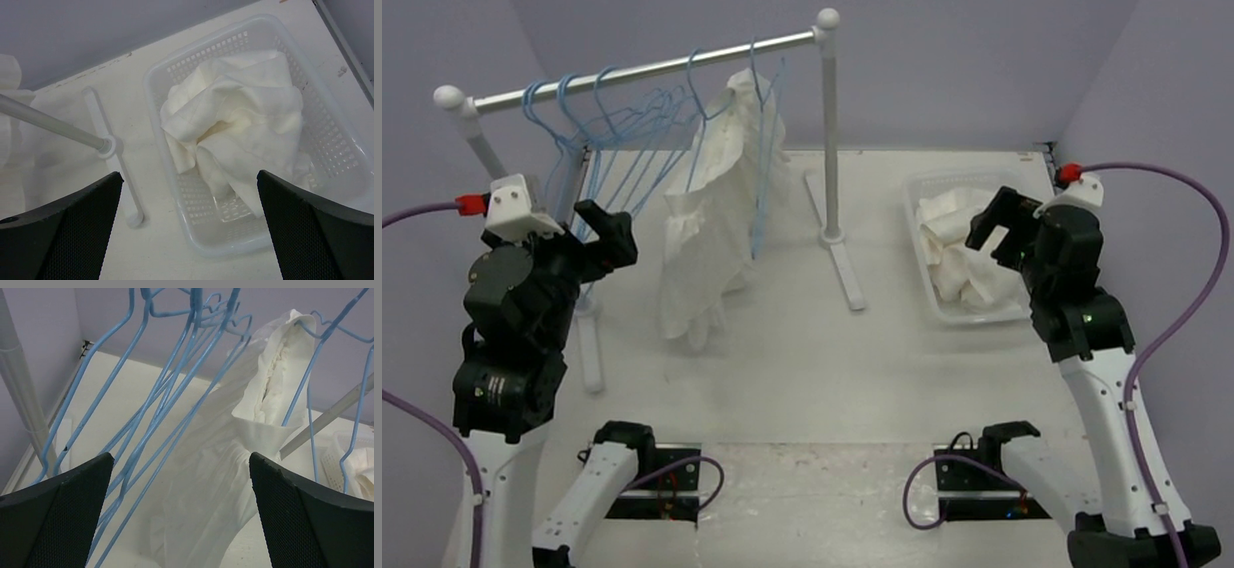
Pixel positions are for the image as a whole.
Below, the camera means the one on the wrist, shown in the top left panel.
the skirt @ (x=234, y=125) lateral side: right
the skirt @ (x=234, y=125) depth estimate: 0.37 meters
